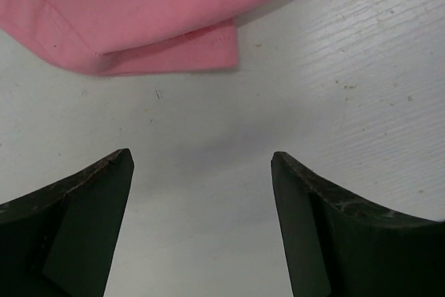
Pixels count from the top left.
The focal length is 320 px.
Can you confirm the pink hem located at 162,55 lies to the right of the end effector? nope
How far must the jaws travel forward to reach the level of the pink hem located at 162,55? around 58 mm
